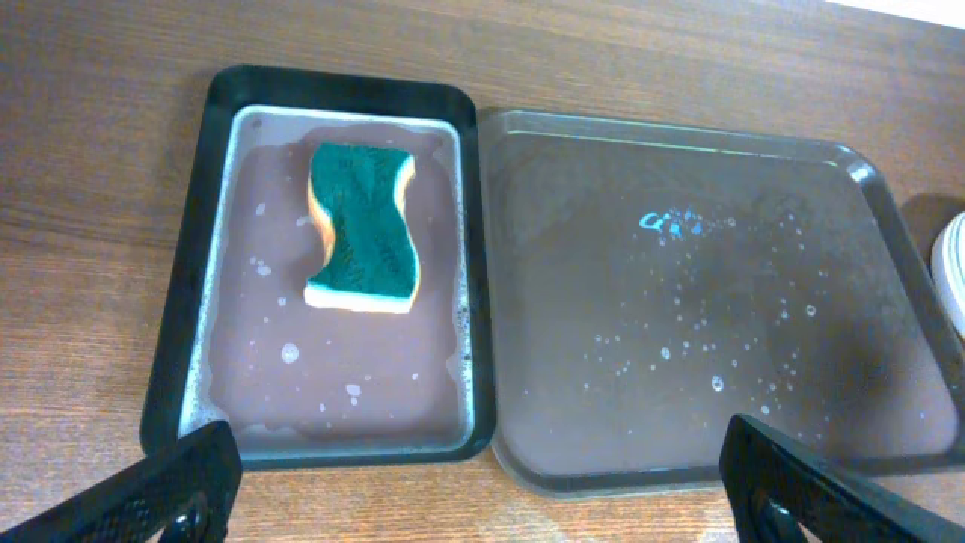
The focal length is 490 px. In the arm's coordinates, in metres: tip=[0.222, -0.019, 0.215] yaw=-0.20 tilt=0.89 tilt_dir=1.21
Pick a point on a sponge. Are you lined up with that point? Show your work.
Sponge: pixel (359, 175)
Where the gripper would land, going straight down: (407, 476)
Offset right in the image ≈ -0.048 m
Offset up in the image ≈ 0.188 m
Image right, in the arm's axes = (cos(yaw), sin(yaw)) = (cos(-0.20), sin(-0.20)) = (0.980, -0.199)
Image up, in the arm's axes = (-sin(yaw), cos(yaw)) = (0.199, 0.980)
Move = offset right · image right + offset up · image up = -0.048 · (0.980, -0.199) + 0.188 · (0.199, 0.980) = (-0.010, 0.194) m
Target = tip + move = (0.222, -0.019) + (-0.010, 0.194) = (0.212, 0.175) m
Distance to move = √((-0.010)² + 0.194²) = 0.194 m
Lined up (within 0.02 m)? 0.194 ≥ 0.02, so no
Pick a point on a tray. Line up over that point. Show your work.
Tray: pixel (712, 293)
Where the gripper would land, going straight down: (407, 476)
Offset right in the image ≈ 0.236 m
Offset up in the image ≈ 0.141 m
Image right, in the arm's axes = (cos(yaw), sin(yaw)) = (cos(-0.20), sin(-0.20)) = (0.980, -0.199)
Image up, in the arm's axes = (-sin(yaw), cos(yaw)) = (0.199, 0.980)
Move = offset right · image right + offset up · image up = 0.236 · (0.980, -0.199) + 0.141 · (0.199, 0.980) = (0.259, 0.091) m
Target = tip + move = (0.222, -0.019) + (0.259, 0.091) = (0.481, 0.072) m
Distance to move = √(0.259² + 0.091²) = 0.275 m
Already lined up (within 0.02 m)? 0.275 ≥ 0.02, so no
